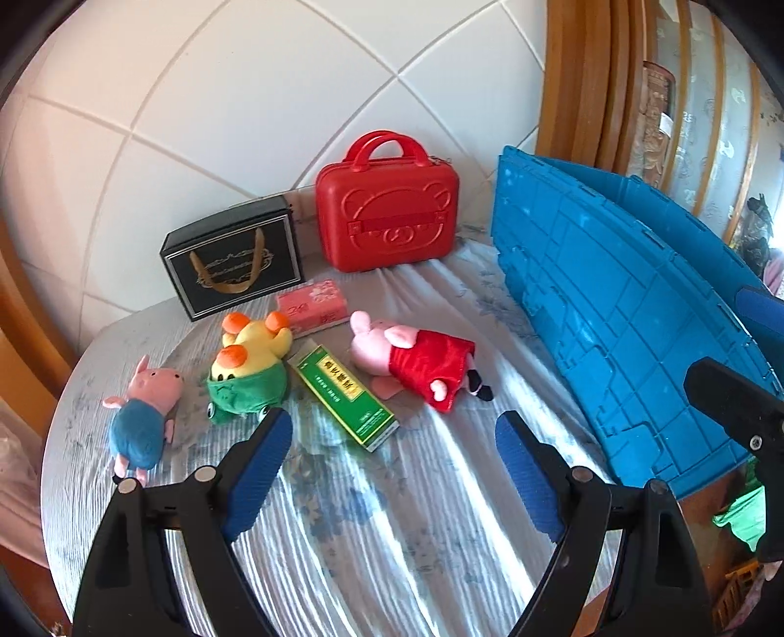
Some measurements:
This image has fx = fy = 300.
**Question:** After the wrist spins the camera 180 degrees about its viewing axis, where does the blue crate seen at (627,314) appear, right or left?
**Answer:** left

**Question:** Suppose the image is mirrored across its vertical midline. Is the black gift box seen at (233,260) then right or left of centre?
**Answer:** right

